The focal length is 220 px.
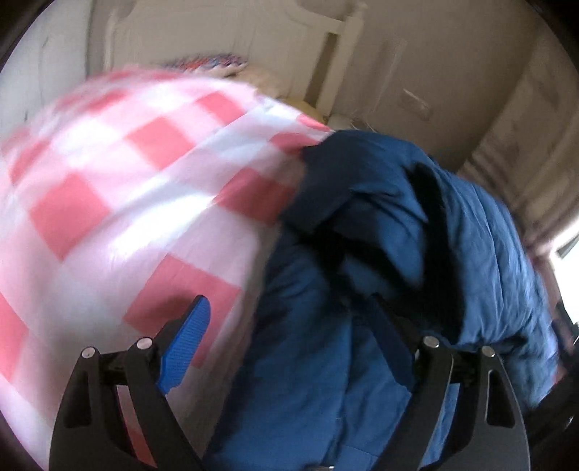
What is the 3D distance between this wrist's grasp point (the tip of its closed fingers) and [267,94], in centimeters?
82.8

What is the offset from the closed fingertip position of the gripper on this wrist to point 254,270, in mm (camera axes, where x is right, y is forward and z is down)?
(-21, 3, -16)

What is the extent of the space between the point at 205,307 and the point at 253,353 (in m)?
0.032

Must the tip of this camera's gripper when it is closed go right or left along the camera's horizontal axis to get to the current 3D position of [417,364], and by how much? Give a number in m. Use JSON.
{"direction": "right", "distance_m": 0.047}

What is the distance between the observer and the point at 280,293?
11.4cm

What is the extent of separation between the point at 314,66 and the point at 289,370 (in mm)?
1044

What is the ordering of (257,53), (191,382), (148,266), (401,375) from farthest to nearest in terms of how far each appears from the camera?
(257,53) → (148,266) → (191,382) → (401,375)

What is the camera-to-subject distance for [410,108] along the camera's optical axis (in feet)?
2.529

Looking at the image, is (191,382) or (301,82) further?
(301,82)

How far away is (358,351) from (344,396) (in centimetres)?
2.7

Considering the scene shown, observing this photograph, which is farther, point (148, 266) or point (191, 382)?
point (148, 266)

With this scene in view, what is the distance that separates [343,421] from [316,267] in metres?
0.088

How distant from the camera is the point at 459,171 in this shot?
70.4cm

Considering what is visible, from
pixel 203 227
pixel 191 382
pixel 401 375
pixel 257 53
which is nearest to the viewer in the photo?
pixel 401 375

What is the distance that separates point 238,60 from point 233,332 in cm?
93.5

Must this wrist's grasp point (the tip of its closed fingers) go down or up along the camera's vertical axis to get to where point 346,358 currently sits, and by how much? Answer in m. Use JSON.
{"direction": "down", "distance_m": 0.026}

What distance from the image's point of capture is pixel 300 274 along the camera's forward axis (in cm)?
12.1

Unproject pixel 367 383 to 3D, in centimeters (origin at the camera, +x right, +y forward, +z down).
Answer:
(4.3, 9.7, 7.8)

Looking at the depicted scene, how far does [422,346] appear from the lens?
65 millimetres

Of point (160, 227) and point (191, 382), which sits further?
point (160, 227)

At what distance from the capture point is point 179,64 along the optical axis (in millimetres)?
515

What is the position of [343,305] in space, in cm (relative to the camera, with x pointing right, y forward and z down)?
(3.0, 11.7, 3.6)

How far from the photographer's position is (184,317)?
0.084m

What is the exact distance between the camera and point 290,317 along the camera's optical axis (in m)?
0.106

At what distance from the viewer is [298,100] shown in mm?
832

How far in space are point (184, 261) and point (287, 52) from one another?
1016 millimetres

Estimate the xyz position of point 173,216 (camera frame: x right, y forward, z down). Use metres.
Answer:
(-0.076, 0.132, -0.016)
